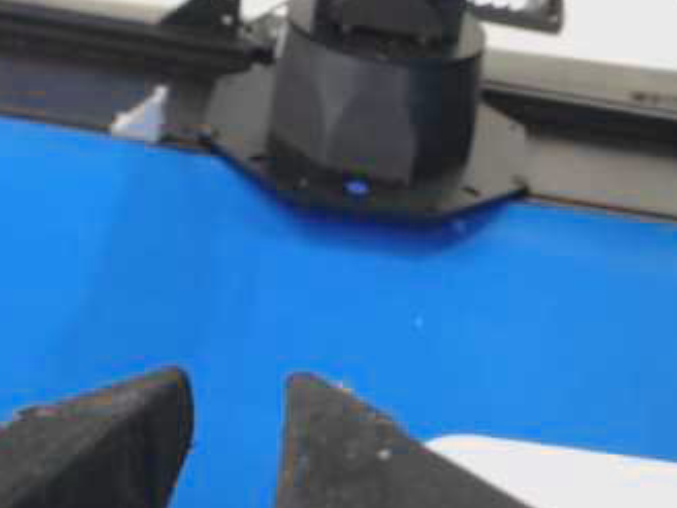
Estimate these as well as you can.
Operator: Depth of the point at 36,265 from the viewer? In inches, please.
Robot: 26.8 in
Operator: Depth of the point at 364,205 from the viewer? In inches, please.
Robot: 29.4 in
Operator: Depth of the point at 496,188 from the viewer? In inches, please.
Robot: 31.0 in
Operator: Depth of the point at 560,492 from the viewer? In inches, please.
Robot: 21.7 in
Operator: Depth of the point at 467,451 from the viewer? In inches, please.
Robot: 21.8 in
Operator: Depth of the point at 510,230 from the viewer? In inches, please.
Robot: 30.9 in
